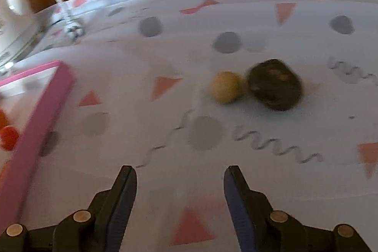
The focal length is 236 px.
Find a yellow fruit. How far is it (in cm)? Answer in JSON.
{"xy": [226, 87], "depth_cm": 18.3}
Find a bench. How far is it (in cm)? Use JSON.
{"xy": [319, 147], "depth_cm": 14.4}
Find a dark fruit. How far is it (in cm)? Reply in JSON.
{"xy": [275, 84], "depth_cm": 16.3}
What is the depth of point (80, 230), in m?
0.067
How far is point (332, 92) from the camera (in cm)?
17.0
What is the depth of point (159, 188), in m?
0.156
